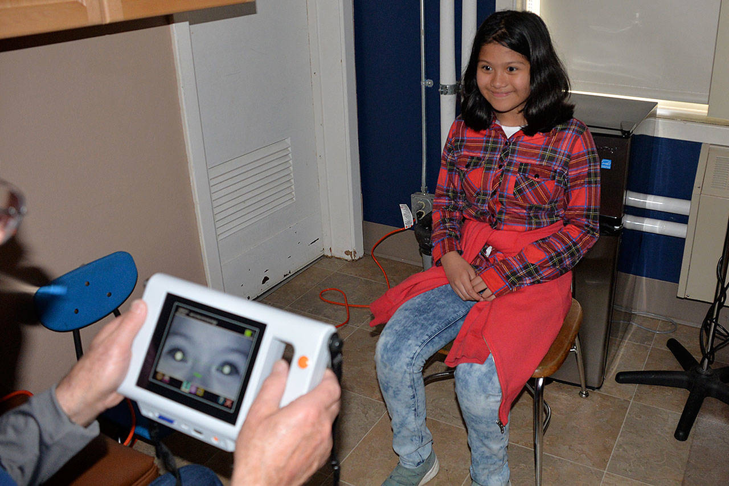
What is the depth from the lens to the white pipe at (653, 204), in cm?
250.2
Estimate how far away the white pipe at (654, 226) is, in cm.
254.1
